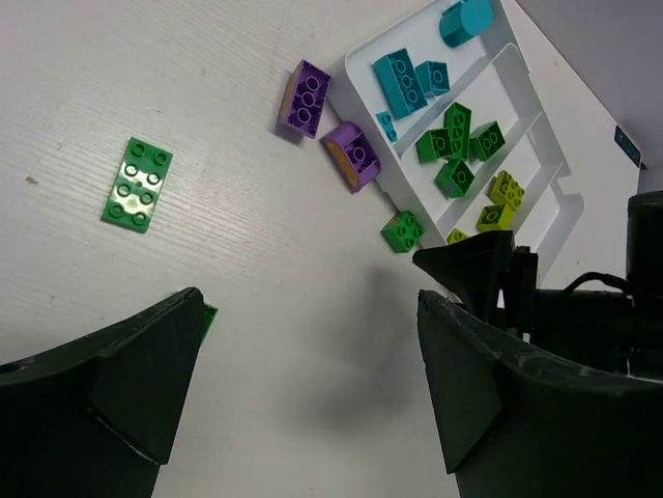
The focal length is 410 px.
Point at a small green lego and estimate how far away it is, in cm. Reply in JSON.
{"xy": [454, 178], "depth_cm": 45.8}
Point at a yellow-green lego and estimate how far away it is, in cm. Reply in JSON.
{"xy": [495, 217], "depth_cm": 49.1}
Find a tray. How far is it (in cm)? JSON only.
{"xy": [487, 92], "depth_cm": 52.1}
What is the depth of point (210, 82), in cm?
33.7
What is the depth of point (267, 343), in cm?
35.7
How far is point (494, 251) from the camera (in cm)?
30.6
